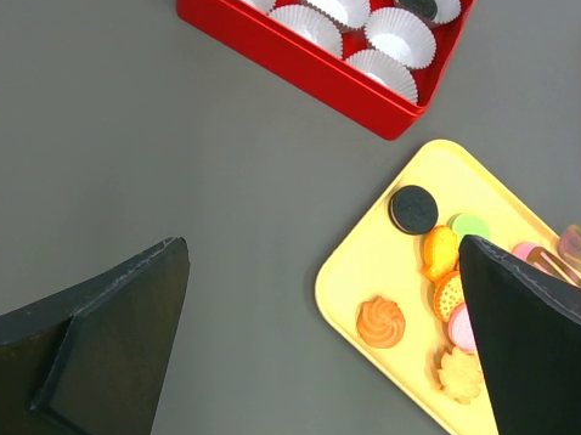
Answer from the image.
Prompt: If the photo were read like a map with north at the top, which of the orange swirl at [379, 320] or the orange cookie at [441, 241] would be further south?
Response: The orange swirl

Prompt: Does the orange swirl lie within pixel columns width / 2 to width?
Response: Yes

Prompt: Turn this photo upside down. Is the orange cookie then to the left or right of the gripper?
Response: Left

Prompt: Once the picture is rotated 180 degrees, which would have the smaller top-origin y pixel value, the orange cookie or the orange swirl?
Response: The orange swirl

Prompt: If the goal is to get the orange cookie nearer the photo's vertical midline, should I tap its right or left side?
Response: Right

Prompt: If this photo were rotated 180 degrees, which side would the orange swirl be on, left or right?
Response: Left

